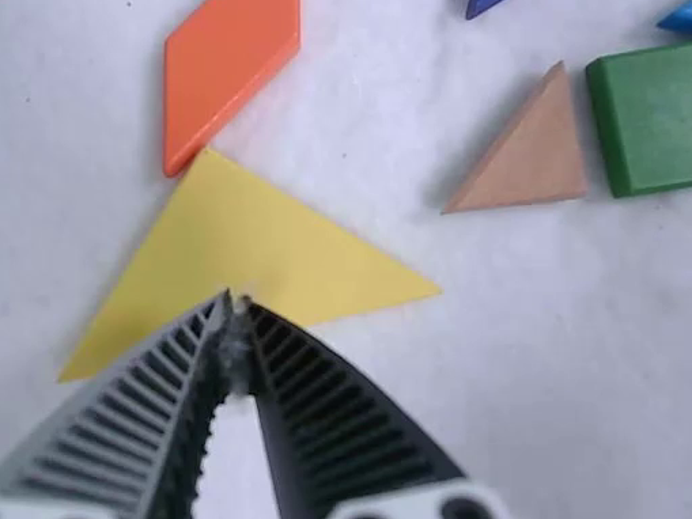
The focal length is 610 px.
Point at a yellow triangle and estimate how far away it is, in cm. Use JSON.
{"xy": [245, 260], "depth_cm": 14.5}
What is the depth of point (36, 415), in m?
0.156
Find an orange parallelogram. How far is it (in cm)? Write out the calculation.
Pixel: (233, 42)
Edges: (196, 9), (268, 81)
Size in pixels = √((268 - 196)² + (81 - 9)²) = 102 px
Physical size ≈ 2.6 cm
Depth = focal length · physical size / size in pixels = 610 · 2.6 / 102 = 15.5 cm
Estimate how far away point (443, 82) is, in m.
0.155
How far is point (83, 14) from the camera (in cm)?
16.3
